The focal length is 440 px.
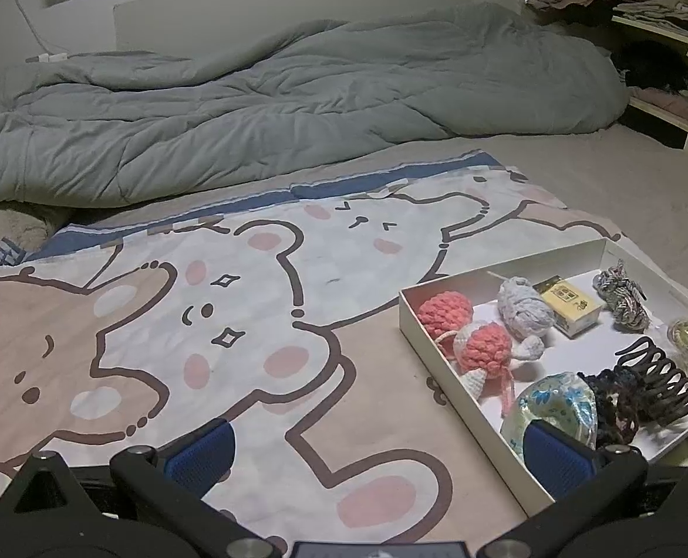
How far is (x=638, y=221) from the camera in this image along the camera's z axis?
2.222ft

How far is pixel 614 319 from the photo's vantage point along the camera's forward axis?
448 millimetres

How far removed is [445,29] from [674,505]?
135.1 centimetres

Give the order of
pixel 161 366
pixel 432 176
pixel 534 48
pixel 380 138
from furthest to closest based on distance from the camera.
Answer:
1. pixel 534 48
2. pixel 380 138
3. pixel 432 176
4. pixel 161 366

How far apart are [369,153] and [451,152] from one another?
0.575 ft

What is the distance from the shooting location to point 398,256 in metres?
0.580

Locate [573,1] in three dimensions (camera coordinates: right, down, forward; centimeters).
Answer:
(74.1, -97.4, 112.0)

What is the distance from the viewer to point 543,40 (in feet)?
3.735

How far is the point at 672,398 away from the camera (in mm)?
298

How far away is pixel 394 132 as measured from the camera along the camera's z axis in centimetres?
91.8

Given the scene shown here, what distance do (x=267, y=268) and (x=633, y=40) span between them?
1.613 meters

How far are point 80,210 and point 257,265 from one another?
19.53 inches

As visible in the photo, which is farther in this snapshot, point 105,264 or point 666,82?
point 666,82

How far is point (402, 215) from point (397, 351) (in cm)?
28.5

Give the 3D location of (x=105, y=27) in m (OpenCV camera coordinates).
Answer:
(-0.700, -0.742, 0.981)

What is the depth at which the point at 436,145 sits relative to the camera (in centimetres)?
93.7

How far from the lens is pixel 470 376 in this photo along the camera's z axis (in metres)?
0.369

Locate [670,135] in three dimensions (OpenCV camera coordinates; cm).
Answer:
(97.1, -47.2, 101.1)

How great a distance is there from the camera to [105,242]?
603mm

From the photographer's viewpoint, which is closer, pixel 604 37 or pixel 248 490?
pixel 248 490

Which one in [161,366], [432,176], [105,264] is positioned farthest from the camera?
[432,176]

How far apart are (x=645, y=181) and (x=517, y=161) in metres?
0.317
